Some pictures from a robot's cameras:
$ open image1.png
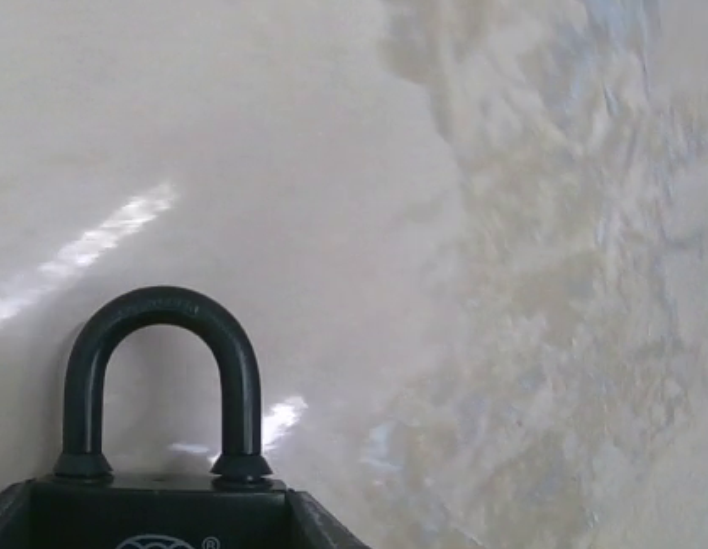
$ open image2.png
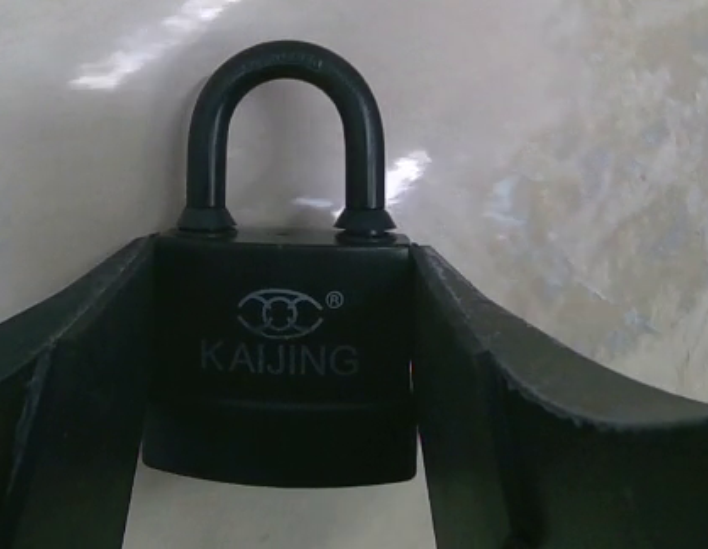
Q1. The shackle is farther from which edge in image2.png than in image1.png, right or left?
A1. left

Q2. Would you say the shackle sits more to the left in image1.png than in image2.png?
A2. yes

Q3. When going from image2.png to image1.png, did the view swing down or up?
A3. up

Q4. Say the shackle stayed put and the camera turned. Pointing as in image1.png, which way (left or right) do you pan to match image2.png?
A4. left

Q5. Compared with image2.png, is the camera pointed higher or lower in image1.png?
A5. higher

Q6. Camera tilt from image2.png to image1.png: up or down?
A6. up

